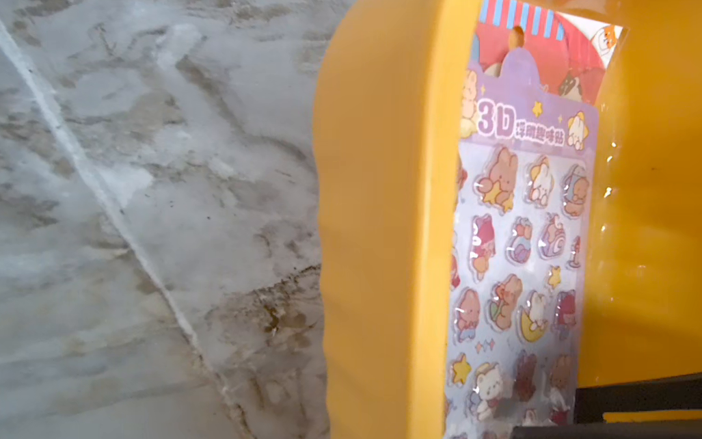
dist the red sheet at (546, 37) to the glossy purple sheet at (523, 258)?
Just about 6.7 centimetres.
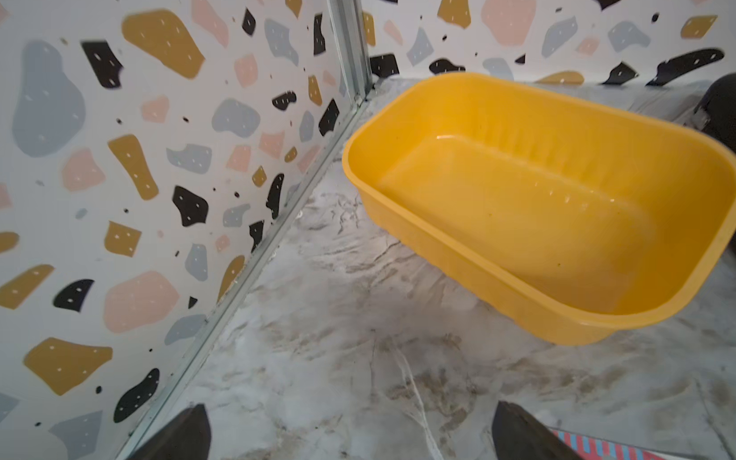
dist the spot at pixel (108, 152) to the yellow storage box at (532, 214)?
Just about 35.4 centimetres.
